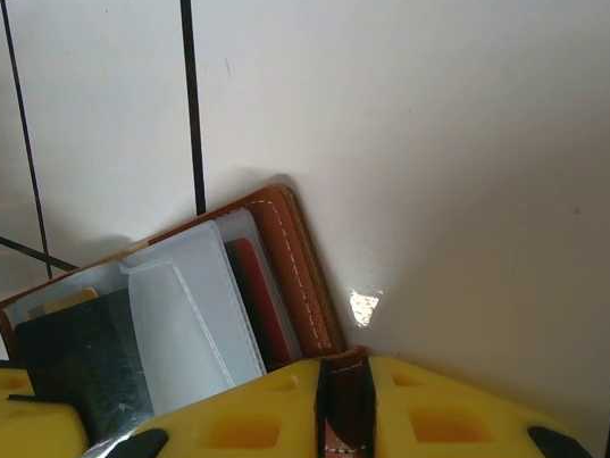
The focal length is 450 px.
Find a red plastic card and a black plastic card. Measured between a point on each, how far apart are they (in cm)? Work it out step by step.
Red plastic card: at (255, 298), depth ≈ 10.0 cm
Black plastic card: at (88, 366), depth ≈ 13.4 cm
Difference in the image plane ≈ 6.3 cm
Depth difference = 13.4 - 10.0 = 3.4 cm
Distance = sqrt(difference in the image plane^2 + depth difference^2) = sqrt(6.3^2 + 3.4^2) = 7.2 cm
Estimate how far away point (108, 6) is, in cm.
12.4
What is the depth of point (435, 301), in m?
0.09
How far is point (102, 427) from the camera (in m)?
0.14
